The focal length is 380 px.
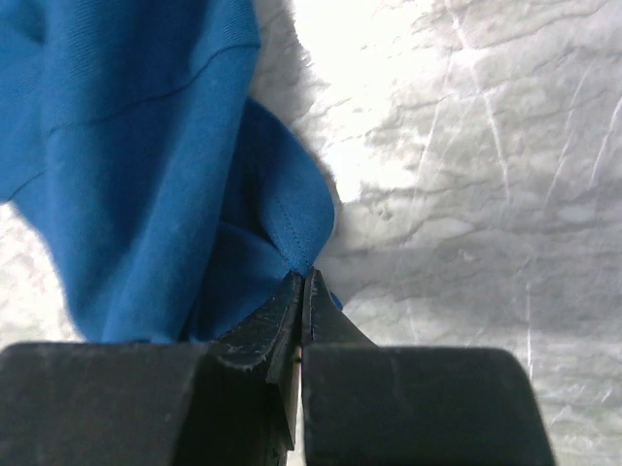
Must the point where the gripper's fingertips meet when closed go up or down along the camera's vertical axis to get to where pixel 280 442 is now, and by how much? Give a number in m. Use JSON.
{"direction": "down", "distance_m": 0.024}

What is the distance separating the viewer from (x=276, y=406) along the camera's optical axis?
6.2 cm

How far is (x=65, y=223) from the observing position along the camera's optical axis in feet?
0.458

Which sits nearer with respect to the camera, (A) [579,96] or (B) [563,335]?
(A) [579,96]

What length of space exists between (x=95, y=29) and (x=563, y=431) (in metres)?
0.230

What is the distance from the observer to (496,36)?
0.110 m

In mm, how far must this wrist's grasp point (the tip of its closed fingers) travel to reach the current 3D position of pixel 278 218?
25

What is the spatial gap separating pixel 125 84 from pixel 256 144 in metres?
0.050

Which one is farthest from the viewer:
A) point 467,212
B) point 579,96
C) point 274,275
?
point 274,275

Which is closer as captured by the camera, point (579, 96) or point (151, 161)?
point (579, 96)

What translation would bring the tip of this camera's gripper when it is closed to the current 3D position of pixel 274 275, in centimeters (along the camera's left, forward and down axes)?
(1.3, 0.6, -0.1)

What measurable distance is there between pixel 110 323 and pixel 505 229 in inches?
5.87

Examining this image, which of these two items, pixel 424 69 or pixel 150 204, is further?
pixel 150 204

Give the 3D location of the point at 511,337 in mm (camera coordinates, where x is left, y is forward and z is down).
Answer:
(-74, 145, 41)

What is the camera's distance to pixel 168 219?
0.445 feet

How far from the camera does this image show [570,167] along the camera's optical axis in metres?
0.117

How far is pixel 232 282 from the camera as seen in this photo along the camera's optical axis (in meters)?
0.158

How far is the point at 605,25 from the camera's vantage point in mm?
101

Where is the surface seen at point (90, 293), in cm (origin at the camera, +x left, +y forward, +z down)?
(8.9, 14.7, 2.4)

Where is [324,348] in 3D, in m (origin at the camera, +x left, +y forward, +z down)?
(0.000, 0.035, 0.011)

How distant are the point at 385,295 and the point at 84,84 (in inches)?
5.27

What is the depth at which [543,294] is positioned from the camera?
5.30 inches

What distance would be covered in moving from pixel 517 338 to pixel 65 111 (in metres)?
0.183

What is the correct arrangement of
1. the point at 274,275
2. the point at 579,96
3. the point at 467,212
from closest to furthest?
1. the point at 579,96
2. the point at 467,212
3. the point at 274,275

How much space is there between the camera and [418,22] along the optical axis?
0.114 meters

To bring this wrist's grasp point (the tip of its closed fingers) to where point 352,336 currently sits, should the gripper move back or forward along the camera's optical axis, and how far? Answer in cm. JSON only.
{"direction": "back", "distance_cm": 6.6}

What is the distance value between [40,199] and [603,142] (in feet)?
0.735
